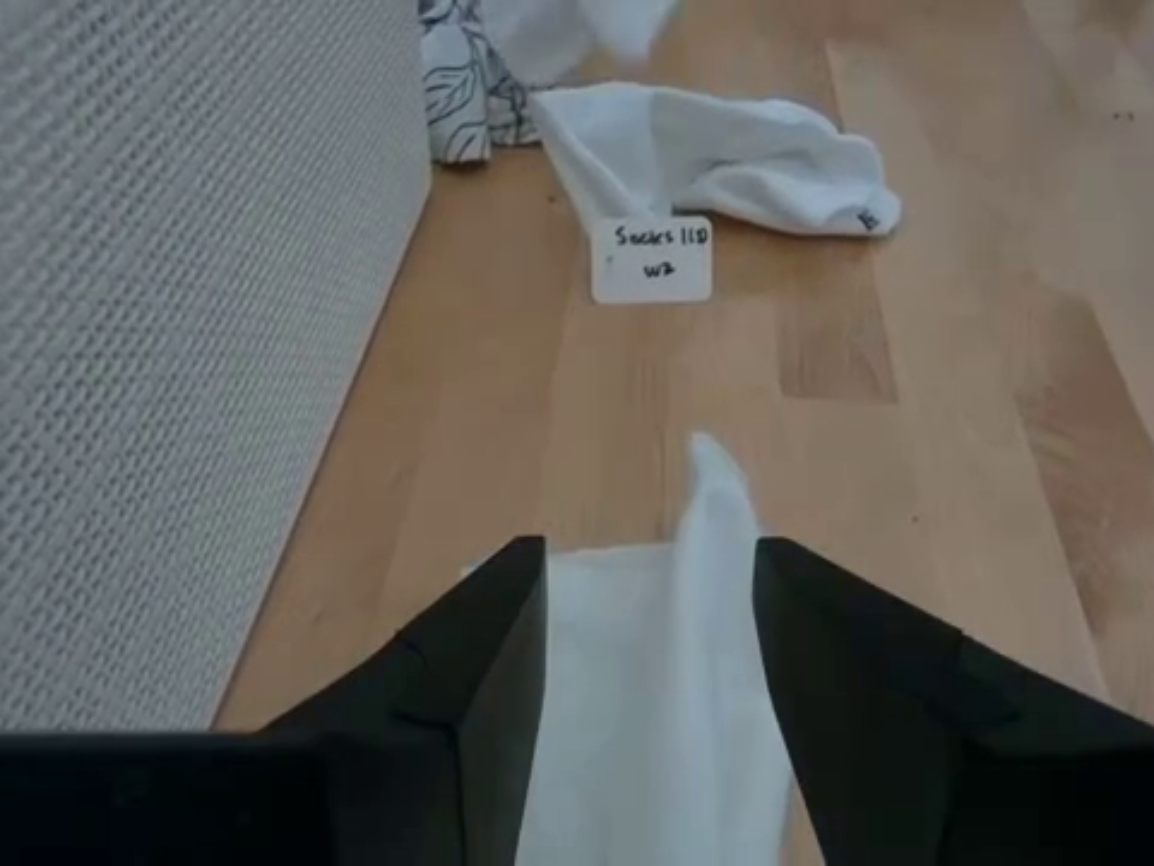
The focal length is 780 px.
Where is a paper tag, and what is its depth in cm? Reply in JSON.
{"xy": [655, 258], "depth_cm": 31.9}
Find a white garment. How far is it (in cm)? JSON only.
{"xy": [650, 701], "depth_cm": 20.3}
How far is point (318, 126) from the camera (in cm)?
24.2
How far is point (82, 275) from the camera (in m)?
0.14
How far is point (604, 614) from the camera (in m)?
0.23
